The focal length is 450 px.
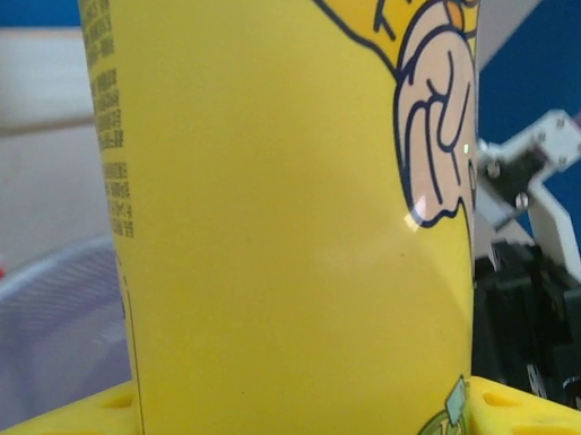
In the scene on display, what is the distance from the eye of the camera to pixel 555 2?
0.55m

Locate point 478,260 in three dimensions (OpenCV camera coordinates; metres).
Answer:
(0.106, 0.024, 0.246)

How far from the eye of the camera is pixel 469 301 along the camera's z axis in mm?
69

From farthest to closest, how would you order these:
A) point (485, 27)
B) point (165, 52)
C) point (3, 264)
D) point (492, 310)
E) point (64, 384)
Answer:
point (485, 27), point (3, 264), point (64, 384), point (492, 310), point (165, 52)

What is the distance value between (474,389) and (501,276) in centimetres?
14.2

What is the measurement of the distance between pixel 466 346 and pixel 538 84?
0.63 meters

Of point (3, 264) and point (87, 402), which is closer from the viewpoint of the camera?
point (87, 402)

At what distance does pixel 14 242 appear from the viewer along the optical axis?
467mm

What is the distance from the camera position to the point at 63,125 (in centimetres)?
59.2

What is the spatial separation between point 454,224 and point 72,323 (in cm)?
21.5

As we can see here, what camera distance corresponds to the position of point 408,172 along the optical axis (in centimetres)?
5.9

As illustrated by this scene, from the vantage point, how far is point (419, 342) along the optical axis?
6.0cm

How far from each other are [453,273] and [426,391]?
0.02m

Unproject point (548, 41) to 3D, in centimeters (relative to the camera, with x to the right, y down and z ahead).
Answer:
(33.0, -22.5, 56.4)

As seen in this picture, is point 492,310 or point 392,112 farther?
point 492,310

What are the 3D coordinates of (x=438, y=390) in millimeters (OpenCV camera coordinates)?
(21, 25, 62)

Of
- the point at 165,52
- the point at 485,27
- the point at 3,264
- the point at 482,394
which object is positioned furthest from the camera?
the point at 485,27

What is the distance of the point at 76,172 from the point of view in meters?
0.55

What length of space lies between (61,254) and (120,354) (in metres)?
0.12

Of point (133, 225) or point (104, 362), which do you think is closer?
point (133, 225)

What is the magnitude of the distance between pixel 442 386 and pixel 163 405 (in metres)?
0.04

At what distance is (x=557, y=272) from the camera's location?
0.642 ft

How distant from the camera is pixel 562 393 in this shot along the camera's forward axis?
186mm
